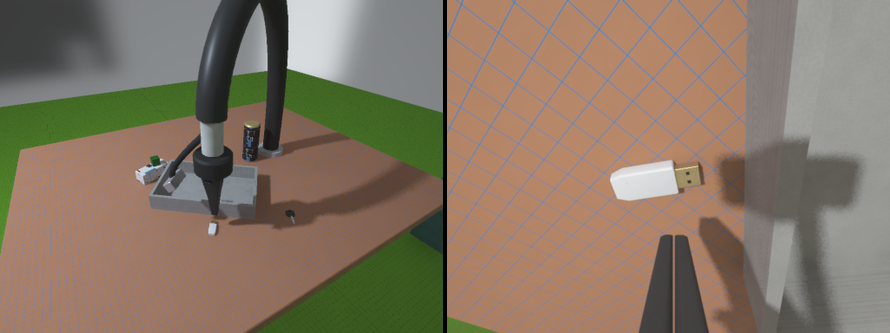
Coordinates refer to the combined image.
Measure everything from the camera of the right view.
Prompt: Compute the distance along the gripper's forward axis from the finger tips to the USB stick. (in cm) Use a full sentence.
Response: The axial distance from the jaws to the USB stick is 3 centimetres.

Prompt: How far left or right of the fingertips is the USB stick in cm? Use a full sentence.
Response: Laterally, the USB stick lies away from the gripper tips by 1 centimetre left.

